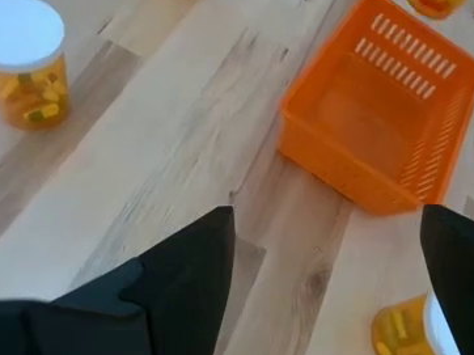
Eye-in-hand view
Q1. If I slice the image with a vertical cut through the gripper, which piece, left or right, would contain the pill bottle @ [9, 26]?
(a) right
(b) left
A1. (b)

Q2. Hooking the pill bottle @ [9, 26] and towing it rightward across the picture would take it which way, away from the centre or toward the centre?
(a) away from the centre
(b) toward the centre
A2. (b)

